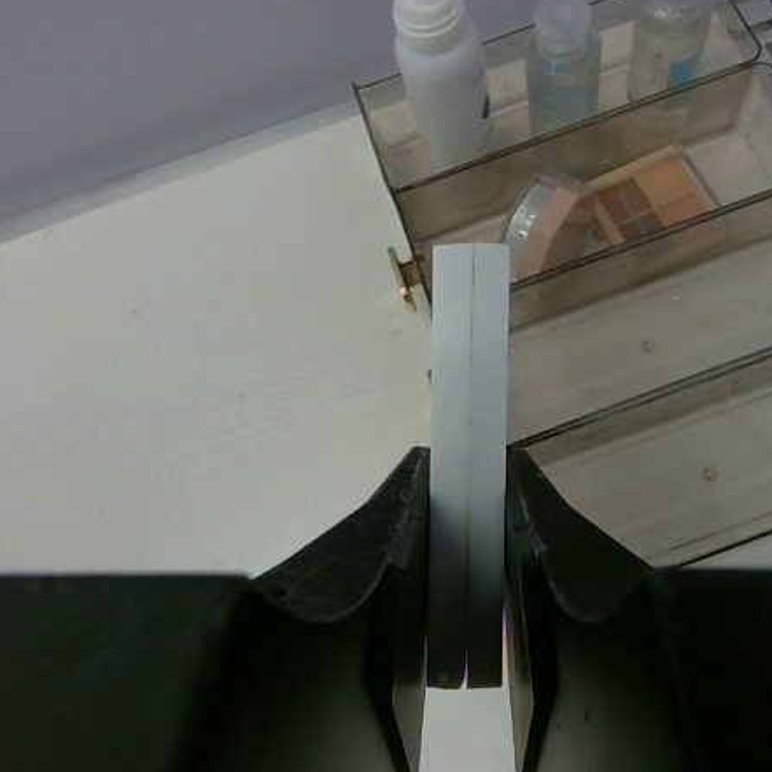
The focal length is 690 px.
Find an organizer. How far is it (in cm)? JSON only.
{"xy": [701, 466], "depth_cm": 37.9}
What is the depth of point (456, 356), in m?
0.117
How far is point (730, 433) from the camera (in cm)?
38.2
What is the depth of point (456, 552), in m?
0.111
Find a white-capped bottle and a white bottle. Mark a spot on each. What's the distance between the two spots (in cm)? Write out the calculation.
White-capped bottle: pixel (564, 49), depth ≈ 34.9 cm
White bottle: pixel (440, 55), depth ≈ 32.6 cm
Gap in the image plane ≈ 6.4 cm
Depth gap = 34.9 - 32.6 = 2.3 cm
Straight-line distance = sqrt(gap in the image plane^2 + depth gap^2) = sqrt(6.4^2 + 2.3^2) = 6.8 cm
